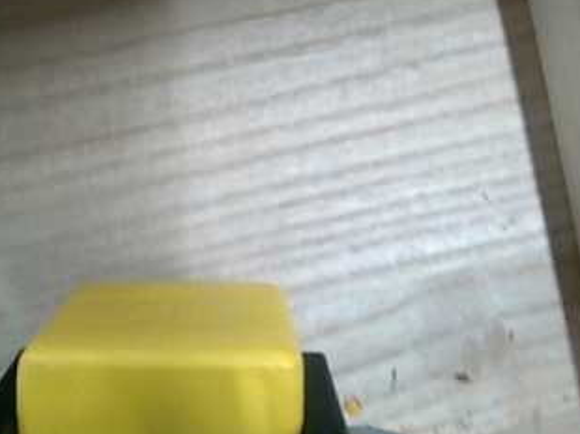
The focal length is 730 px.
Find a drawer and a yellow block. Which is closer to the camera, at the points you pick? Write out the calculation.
Drawer: at (403, 105), depth ≈ 21.8 cm
Yellow block: at (158, 386), depth ≈ 11.8 cm
Depths: 11.8 < 21.8
Closer to the camera: yellow block
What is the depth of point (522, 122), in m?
0.221
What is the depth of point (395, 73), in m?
0.217
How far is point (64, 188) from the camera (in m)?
0.211
